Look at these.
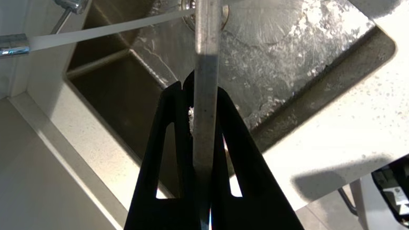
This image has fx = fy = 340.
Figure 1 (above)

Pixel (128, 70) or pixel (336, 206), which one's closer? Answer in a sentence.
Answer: Pixel (128, 70) is the nearer one.
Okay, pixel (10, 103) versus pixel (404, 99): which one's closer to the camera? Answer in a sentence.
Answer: The nearer one is pixel (404, 99).
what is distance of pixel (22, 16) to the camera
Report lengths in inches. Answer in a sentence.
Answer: The depth is 24.8 in.
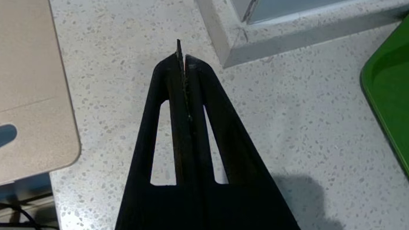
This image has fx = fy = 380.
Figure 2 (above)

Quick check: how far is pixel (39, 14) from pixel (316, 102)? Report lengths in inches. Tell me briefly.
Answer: Estimated: 10.0 in.
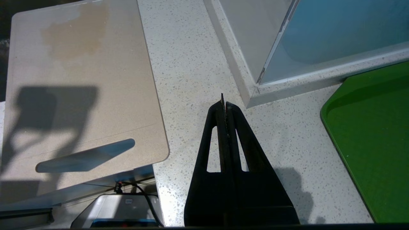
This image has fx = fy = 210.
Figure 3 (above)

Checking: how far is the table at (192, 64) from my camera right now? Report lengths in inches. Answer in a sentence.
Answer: It's roughly 14.0 in from the lens.
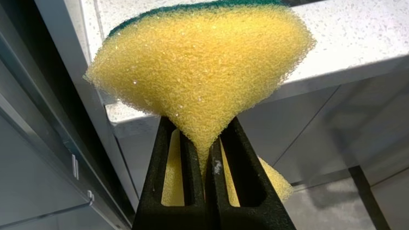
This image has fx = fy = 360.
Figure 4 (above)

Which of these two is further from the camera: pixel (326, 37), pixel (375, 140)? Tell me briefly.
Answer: Pixel (375, 140), I'd say.
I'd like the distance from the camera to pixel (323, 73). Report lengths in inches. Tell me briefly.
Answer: Somewhere near 15.3 in.
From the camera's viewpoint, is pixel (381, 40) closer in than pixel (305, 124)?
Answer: Yes
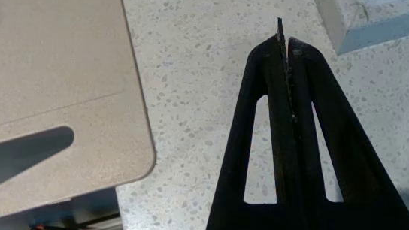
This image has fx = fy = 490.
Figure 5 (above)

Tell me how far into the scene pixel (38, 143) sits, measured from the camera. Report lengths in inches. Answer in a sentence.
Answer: The camera is 12.5 in from pixel (38, 143).
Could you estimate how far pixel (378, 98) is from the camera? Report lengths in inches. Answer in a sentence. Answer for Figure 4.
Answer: It's about 22.5 in away.
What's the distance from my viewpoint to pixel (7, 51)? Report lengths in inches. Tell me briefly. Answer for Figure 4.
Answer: 8.3 in, roughly.
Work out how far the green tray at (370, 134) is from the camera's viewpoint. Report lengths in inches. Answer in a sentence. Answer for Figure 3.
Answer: The camera is 12.5 in from the green tray at (370, 134).
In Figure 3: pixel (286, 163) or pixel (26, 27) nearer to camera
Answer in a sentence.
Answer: Pretty sure it's pixel (286, 163).
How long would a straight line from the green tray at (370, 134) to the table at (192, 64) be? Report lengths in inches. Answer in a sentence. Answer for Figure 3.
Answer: They're about 12.2 in apart.
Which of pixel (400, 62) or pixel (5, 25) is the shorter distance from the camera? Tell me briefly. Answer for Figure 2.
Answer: Pixel (5, 25), I think.
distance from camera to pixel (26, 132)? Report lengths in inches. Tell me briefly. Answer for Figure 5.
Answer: 12.6 in, roughly.
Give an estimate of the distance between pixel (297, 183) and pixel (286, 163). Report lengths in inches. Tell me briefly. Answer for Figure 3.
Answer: About 1.2 in.
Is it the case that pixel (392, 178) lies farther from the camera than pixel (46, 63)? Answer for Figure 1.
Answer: Yes
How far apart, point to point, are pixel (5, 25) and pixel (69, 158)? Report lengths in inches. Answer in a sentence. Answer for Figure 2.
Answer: I'd say 5.2 in.
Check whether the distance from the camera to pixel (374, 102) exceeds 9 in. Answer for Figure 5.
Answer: Yes
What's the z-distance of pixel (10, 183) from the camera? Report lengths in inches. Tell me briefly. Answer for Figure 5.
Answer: Approximately 12.4 in.
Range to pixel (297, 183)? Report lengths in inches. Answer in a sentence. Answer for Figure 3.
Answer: It's about 11.5 in away.
